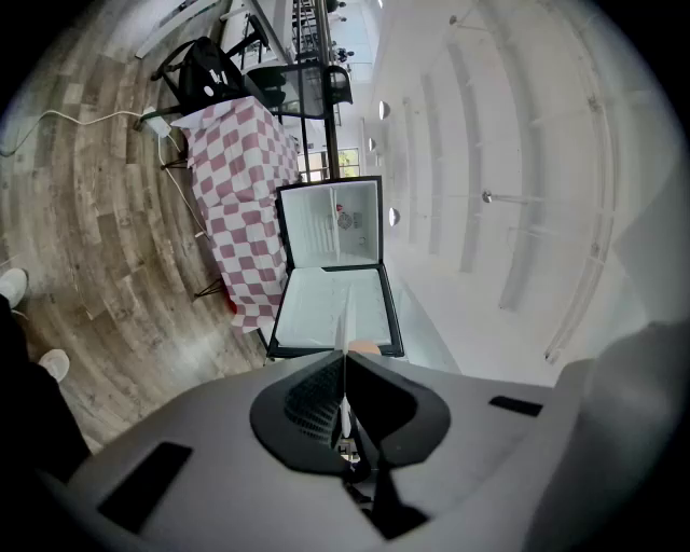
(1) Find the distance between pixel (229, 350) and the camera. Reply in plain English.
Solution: The depth of pixel (229, 350) is 117.8 cm.
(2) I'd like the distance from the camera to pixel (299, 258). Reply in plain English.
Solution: In this image, the depth of pixel (299, 258) is roughly 81.5 cm.
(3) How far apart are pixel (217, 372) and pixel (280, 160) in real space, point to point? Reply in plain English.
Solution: The actual distance between pixel (217, 372) and pixel (280, 160) is close to 157.9 cm.
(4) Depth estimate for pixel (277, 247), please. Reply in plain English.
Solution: In this image, the depth of pixel (277, 247) is roughly 71.0 cm.
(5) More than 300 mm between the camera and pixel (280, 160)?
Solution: Yes.
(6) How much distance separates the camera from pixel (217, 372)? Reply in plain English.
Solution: The z-distance from the camera to pixel (217, 372) is 98.2 cm.
